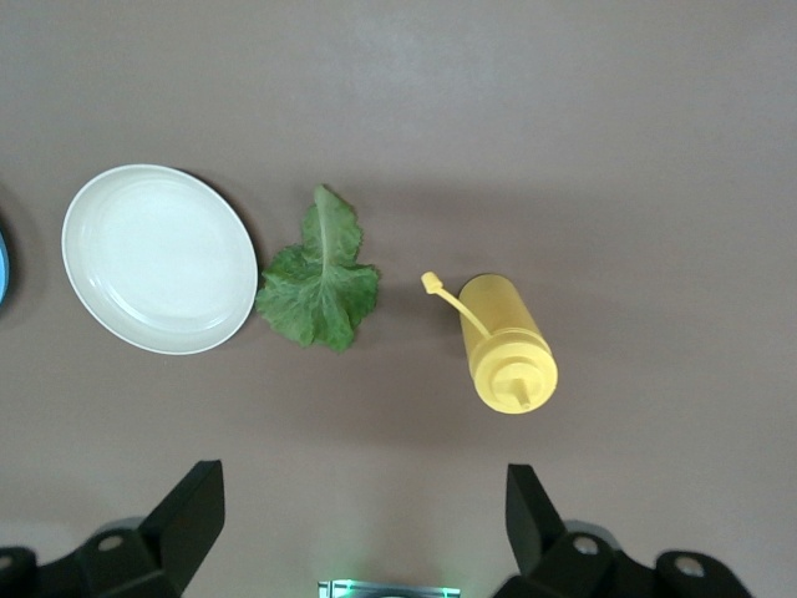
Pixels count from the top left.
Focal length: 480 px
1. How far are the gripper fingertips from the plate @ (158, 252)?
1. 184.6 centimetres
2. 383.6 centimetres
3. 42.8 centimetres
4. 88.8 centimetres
3
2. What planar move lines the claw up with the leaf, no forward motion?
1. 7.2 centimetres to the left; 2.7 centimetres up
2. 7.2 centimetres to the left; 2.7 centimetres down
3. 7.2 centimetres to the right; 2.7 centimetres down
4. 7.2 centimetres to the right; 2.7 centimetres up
1
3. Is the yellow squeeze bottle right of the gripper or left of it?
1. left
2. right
2
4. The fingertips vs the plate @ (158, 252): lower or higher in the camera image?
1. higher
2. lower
2
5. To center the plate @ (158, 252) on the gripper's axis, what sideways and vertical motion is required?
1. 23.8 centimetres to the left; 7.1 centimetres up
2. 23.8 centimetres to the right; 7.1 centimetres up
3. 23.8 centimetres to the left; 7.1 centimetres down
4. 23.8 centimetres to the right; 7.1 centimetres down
1
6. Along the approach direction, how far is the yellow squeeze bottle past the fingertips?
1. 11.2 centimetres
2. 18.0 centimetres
2
